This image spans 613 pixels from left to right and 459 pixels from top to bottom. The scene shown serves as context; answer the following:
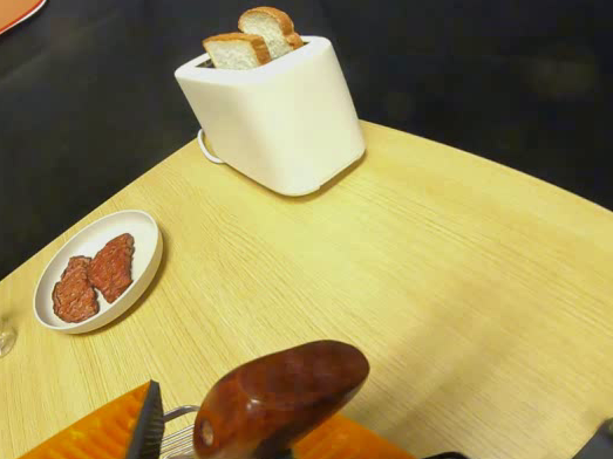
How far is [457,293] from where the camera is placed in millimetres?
272

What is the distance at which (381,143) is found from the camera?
0.45m

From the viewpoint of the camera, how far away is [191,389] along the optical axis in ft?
0.89

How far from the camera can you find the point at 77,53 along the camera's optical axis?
1.422 feet

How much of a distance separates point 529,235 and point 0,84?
0.68 m

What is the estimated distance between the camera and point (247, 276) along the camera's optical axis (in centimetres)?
35.2

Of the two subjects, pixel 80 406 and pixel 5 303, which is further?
pixel 5 303

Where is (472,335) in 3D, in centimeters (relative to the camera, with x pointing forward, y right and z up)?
(24.3, 12.4, -8.3)

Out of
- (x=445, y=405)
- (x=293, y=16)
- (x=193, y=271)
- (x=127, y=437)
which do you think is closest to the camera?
(x=127, y=437)

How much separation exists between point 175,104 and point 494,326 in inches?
22.80

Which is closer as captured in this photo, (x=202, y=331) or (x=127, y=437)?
(x=127, y=437)

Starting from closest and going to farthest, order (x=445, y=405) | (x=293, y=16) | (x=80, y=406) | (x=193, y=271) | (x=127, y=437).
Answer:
(x=127, y=437)
(x=445, y=405)
(x=80, y=406)
(x=193, y=271)
(x=293, y=16)

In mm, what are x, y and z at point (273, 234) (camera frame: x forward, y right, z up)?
(385, -33, -6)

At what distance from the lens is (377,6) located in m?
0.54

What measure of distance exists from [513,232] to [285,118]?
232 millimetres

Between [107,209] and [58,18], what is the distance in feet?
1.20

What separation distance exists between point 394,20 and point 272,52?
0.36 m

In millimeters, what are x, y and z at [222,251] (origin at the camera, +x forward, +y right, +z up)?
(388, -88, -26)

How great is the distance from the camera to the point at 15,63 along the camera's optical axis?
1.244 feet

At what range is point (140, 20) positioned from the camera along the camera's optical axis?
466 millimetres

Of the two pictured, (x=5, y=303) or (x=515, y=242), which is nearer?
(x=515, y=242)

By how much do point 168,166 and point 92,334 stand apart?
346 mm

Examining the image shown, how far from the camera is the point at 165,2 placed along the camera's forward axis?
473 millimetres
